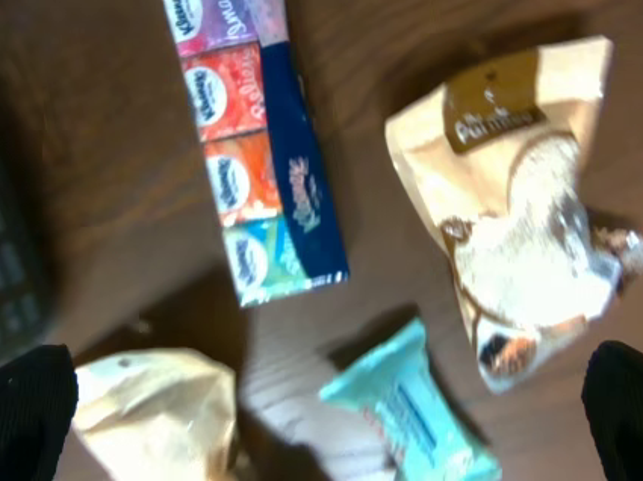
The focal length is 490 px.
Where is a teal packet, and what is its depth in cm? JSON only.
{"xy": [385, 389], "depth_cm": 33.3}
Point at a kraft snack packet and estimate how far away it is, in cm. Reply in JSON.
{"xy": [489, 141], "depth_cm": 34.0}
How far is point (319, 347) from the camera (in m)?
0.37
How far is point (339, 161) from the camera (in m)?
0.36
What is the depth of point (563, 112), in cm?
33.4
